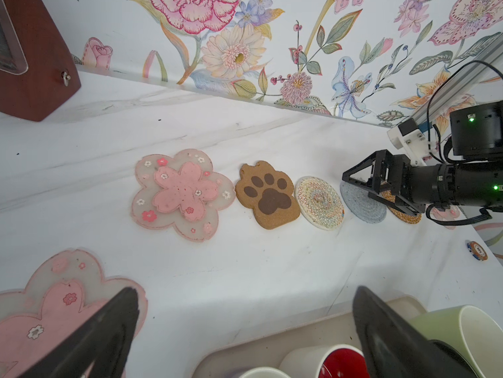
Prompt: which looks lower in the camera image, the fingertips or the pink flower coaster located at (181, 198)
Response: the fingertips

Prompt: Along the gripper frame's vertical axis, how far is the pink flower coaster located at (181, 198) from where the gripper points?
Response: down 91 mm

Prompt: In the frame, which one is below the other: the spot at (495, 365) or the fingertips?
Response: the spot at (495, 365)

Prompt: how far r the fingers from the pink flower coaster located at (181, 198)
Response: 256 mm

